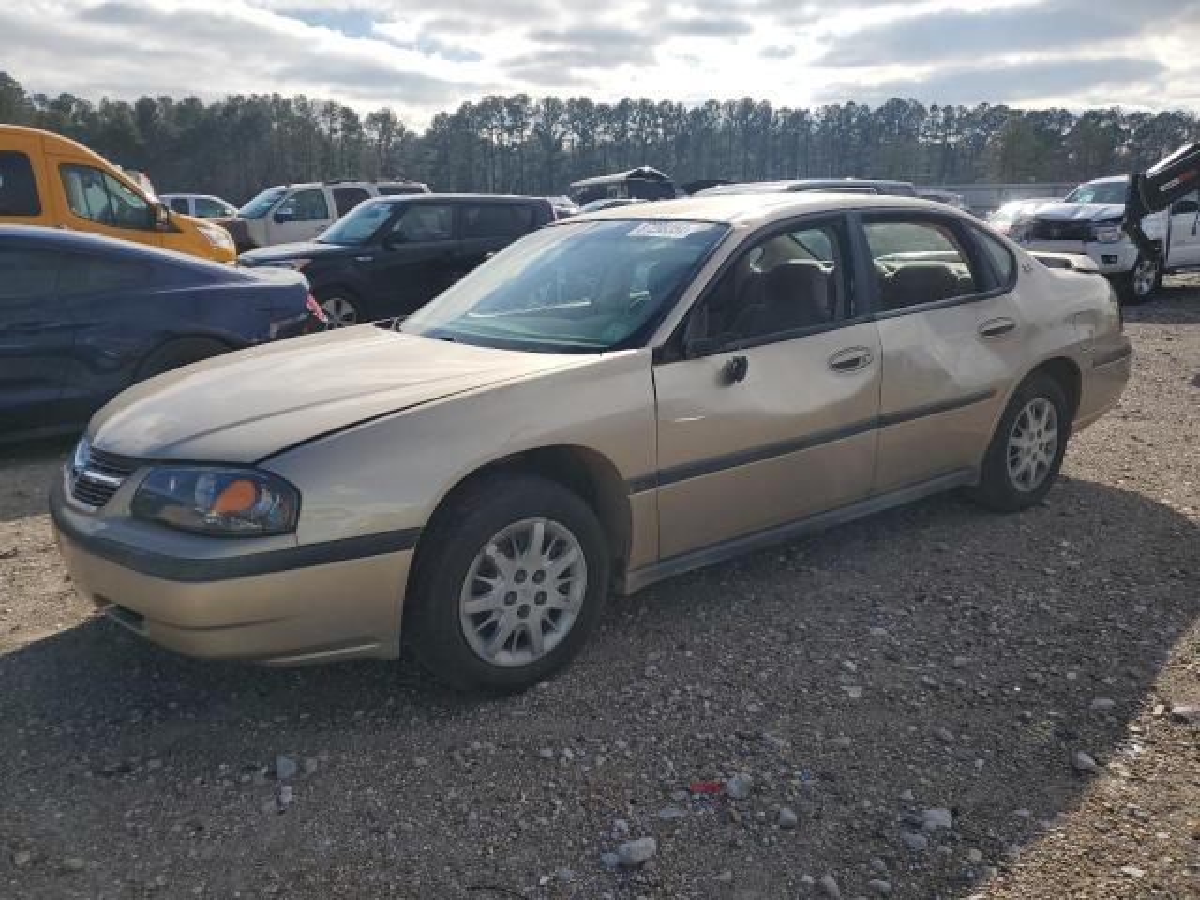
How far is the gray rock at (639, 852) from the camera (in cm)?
245.5
